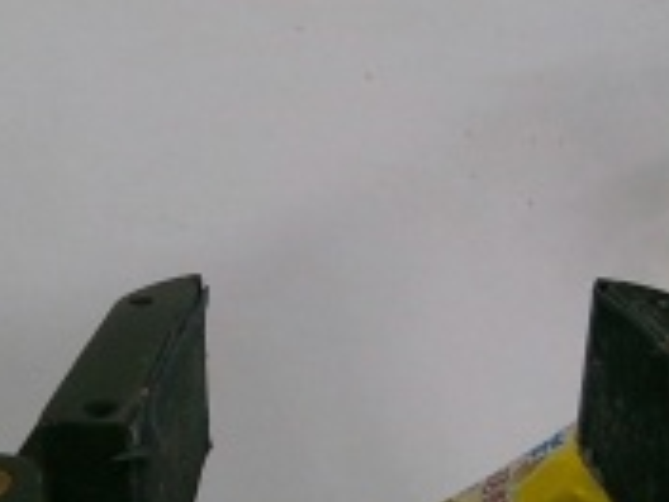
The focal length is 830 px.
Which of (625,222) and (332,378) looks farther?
(625,222)

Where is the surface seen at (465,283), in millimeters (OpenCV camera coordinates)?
(51, 13, 322)

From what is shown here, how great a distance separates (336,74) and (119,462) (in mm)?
310

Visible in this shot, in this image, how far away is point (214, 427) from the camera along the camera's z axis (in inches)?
9.49

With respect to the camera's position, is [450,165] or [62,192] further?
[450,165]

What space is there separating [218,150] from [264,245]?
0.044 m

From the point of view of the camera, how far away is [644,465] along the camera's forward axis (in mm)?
88

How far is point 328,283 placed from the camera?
0.962 feet

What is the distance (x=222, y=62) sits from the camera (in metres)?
0.340

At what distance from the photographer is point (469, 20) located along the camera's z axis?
1.432ft

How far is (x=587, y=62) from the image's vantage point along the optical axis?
463 mm

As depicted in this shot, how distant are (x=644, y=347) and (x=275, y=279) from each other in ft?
0.665

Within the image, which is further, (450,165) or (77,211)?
(450,165)

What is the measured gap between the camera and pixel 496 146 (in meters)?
0.384

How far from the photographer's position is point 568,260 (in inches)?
14.05

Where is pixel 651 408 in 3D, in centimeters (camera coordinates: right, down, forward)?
(3.4, 1.7, 8.7)

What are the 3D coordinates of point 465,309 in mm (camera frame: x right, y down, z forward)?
(50, 23, 314)

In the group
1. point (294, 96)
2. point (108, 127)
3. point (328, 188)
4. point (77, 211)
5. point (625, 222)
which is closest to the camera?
point (77, 211)

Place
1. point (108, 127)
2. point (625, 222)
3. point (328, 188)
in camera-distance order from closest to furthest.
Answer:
point (108, 127)
point (328, 188)
point (625, 222)

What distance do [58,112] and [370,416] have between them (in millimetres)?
150

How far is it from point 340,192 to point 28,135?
115mm

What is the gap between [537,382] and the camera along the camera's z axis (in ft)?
1.008

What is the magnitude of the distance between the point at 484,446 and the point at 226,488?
9.6 cm
